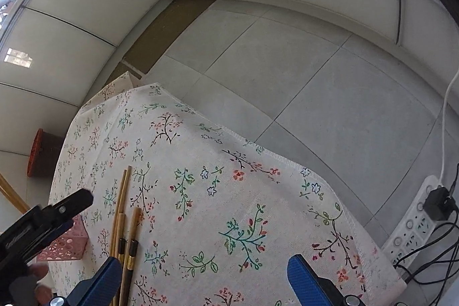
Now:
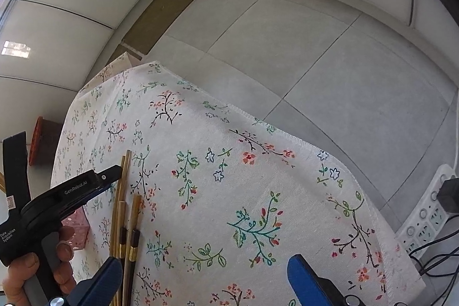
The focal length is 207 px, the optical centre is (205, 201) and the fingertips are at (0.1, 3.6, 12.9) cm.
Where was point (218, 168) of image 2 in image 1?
[212, 184]
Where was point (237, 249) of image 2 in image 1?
[227, 256]
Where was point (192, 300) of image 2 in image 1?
[186, 305]
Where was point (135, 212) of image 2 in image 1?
[134, 223]
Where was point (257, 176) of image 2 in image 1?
[245, 191]
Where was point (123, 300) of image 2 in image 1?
out of view
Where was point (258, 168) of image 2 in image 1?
[246, 183]
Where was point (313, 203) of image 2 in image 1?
[295, 213]
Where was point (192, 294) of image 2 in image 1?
[186, 299]
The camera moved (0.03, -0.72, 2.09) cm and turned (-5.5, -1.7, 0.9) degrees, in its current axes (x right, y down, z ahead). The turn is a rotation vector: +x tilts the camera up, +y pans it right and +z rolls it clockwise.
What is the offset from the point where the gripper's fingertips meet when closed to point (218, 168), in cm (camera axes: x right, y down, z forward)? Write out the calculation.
Match in image 1: (212, 184)
Lens distortion: small
Corrected for the turn = (212, 184) rotated by (5.5, 1.7, -0.9) degrees = (218, 164)
Disparity in y = 164 − 168 = -4 px, too small to triangulate
Estimated depth ≈ 16.7 cm
Right of the camera = (x − centre x) × depth / focal length = (218 − 205) × 16.7 / 207 = 1.0 cm
Down from the camera = (y − centre y) × depth / focal length = (168 − 201) × 16.7 / 207 = -2.7 cm
Offset = (right, down, depth) − fingertips = (1.0, -2.7, 16.7) − (0.1, 3.6, 12.9) = (0.9, -6.3, 3.8) cm
Is that point where the fingertips would close? no
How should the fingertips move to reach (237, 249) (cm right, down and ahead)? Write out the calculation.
Match in image 1: (227, 256)
Lens distortion: small
Corrected for the turn = (227, 256) rotated by (5.5, 1.7, -0.9) degrees = (233, 235)
Disparity in y = 235 − 249 = -14 px
Pixels from centre = 235 − 201 = 34 px
Depth = (focal length × move down − pixels from centre × move ahead) / disparity = (207 × (-0.72) − 34 × 2.09) / (-14) = (-149.04 − 71.06) / (-14) = -220.1 / (-14) = 15.7 cm
Right of the camera ≈ 2.5 cm
Down from the camera ≈ 3.8 cm
Offset = (right, down, depth) − fingertips = (2.5, 3.8, 15.7) − (0.1, 3.6, 12.9) = (2.4, 0.2, 2.8) cm
Is that point where the fingertips would close? no
